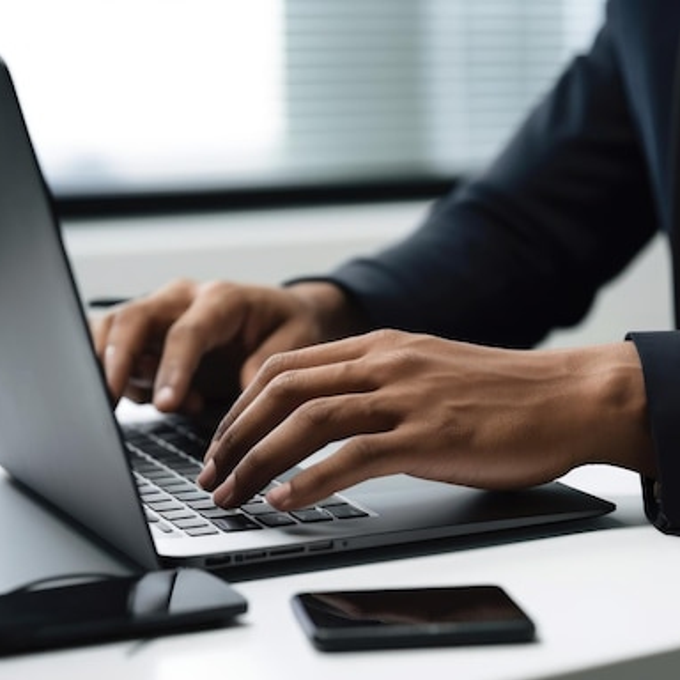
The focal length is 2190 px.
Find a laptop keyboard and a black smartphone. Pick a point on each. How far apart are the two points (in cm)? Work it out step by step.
Laptop keyboard: at (195, 505), depth ≈ 103.9 cm
Black smartphone: at (96, 611), depth ≈ 89.9 cm
Offset across the image ≈ 4.3 cm
Depth offset = 103.9 − 89.9 = 14.0 cm
Total distance = √(offset across the image² + depth offset²) = √(4.3² + 14.0²) = 14.6 cm
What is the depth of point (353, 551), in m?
0.992
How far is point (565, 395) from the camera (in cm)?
104.1
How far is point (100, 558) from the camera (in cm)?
101.0
